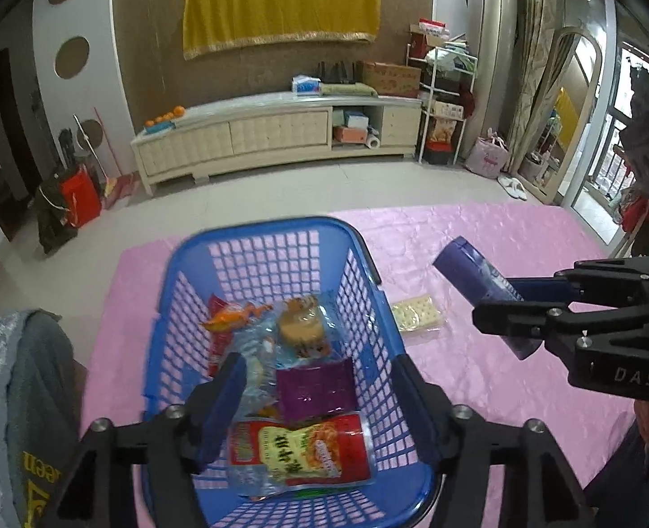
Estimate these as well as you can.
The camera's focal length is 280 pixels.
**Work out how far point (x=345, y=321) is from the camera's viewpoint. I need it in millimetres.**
284 mm.

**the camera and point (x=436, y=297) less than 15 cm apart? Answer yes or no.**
No.

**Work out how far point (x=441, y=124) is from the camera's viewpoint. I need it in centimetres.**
151.6 cm.

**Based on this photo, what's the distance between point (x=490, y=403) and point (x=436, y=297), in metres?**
0.167 m.

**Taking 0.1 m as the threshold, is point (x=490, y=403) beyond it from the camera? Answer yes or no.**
Yes.

